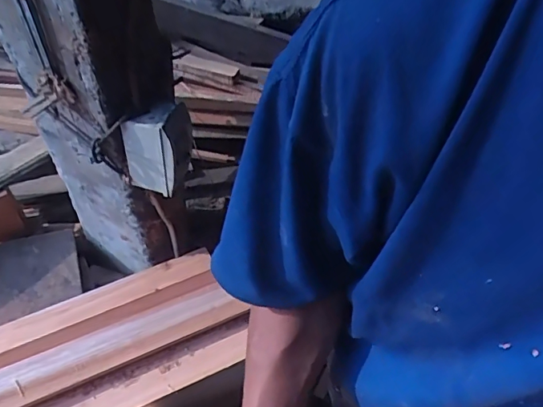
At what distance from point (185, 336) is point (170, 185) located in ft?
0.801

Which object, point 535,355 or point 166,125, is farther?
point 166,125

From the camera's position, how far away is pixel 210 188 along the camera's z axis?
44.93 inches

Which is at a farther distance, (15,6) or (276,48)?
(276,48)

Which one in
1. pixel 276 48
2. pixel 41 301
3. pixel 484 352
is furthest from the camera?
pixel 276 48

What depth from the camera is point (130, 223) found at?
0.850m

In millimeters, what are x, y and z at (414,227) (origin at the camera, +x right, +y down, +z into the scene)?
(83, 14, 279)

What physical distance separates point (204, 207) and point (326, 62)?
0.921 metres

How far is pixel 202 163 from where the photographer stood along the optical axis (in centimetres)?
114.8

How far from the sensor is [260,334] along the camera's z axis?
44.7 centimetres

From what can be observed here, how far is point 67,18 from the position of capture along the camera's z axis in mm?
551

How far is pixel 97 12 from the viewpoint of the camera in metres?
0.555

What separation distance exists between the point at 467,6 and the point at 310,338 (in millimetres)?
326

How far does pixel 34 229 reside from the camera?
989 mm

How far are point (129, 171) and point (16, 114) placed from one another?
713mm

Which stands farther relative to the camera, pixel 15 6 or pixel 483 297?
pixel 15 6

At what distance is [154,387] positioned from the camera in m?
0.729

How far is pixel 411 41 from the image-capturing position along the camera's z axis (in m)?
0.220

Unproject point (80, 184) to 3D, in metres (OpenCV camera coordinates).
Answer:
(-0.331, -0.033, 0.831)

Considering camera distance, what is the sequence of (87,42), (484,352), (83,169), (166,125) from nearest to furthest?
(484,352) < (87,42) < (166,125) < (83,169)

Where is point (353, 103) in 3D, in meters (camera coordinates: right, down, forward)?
(0.042, -0.052, 0.249)

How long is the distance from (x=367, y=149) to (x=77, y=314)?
0.715 m

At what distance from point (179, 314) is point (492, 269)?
582 mm
